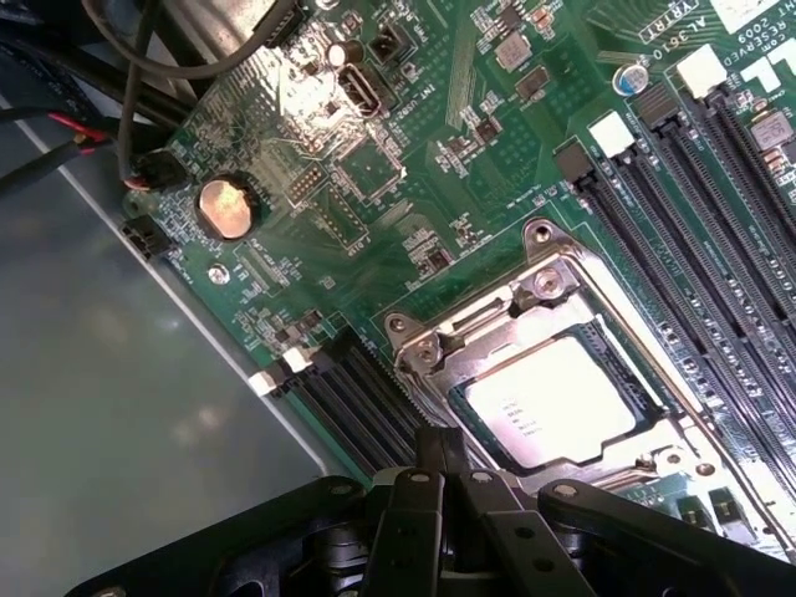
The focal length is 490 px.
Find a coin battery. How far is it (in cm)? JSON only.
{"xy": [226, 207], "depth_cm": 16.2}
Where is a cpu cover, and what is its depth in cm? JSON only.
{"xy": [491, 321], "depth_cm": 15.0}
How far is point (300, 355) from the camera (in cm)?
16.3
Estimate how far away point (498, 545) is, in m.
0.081
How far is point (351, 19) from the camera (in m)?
0.131
